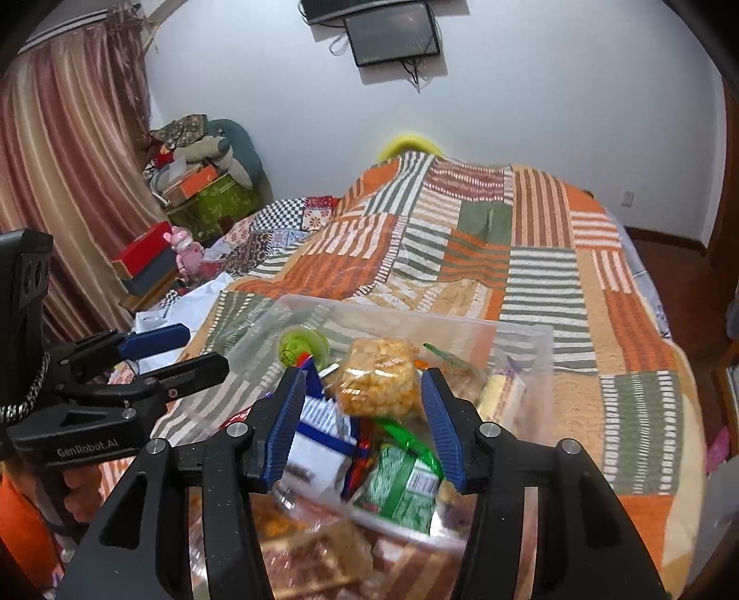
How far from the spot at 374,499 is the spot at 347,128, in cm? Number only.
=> 151.5
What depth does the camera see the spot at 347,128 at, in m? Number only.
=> 1.255
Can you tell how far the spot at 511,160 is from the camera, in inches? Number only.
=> 44.4
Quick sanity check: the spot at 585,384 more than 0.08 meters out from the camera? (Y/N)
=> Y
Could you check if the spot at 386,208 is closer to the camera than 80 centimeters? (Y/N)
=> Y
